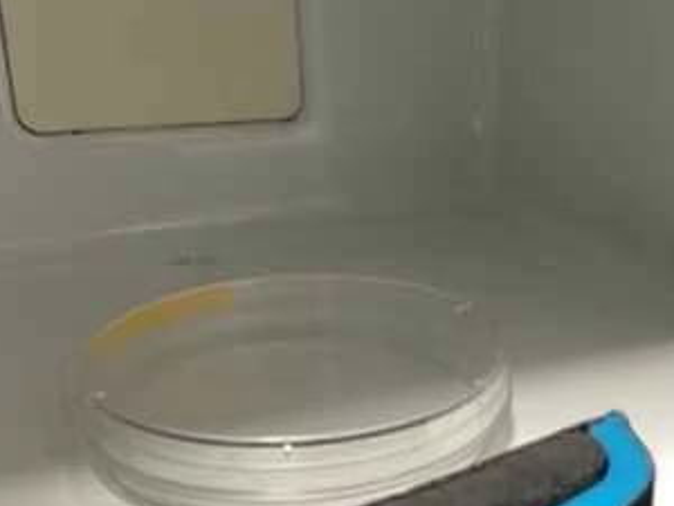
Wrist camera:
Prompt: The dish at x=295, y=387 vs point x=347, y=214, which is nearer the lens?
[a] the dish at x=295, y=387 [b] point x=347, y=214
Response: [a]

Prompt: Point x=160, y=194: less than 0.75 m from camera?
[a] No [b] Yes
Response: [b]

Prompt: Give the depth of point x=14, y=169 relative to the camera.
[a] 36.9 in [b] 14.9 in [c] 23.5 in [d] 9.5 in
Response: [b]

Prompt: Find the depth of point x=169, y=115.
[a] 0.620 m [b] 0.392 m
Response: [b]

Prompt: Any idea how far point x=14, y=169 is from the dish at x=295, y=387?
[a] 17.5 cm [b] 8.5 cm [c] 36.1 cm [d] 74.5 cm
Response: [a]

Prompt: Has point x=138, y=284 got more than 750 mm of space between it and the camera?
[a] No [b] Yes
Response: [a]

